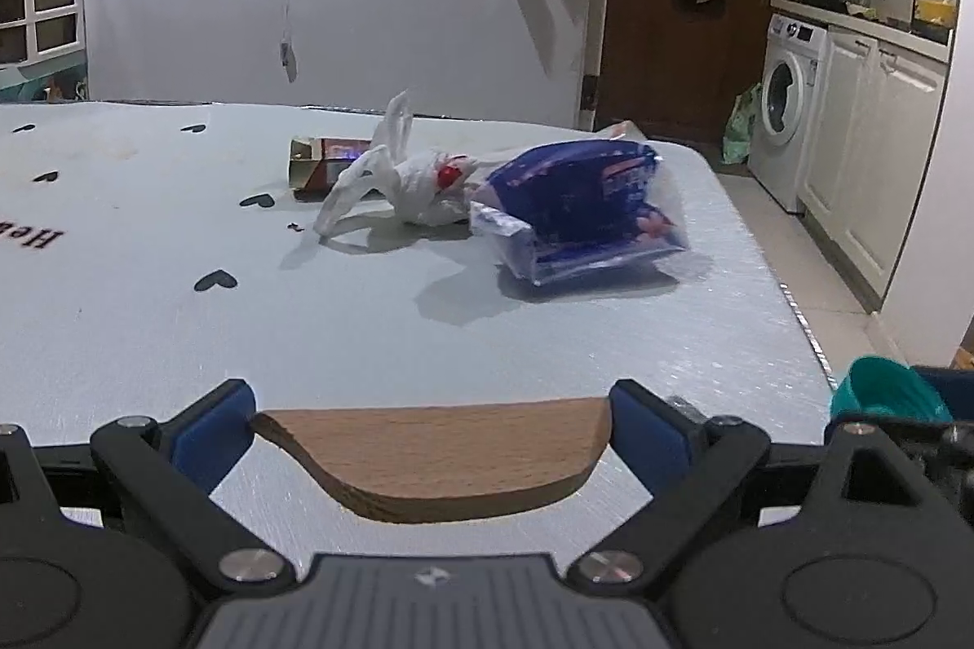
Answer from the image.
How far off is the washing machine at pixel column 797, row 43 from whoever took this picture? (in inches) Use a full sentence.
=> The washing machine at pixel column 797, row 43 is at a depth of 88.3 inches.
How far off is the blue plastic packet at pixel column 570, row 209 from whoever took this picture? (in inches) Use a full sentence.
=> The blue plastic packet at pixel column 570, row 209 is at a depth of 14.4 inches.
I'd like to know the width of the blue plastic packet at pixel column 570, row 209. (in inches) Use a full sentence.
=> Edge to edge, the blue plastic packet at pixel column 570, row 209 spans 3.2 inches.
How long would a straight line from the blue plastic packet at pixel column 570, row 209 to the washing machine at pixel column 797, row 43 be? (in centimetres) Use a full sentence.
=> The direct distance between the blue plastic packet at pixel column 570, row 209 and the washing machine at pixel column 797, row 43 works out to 257.6 centimetres.
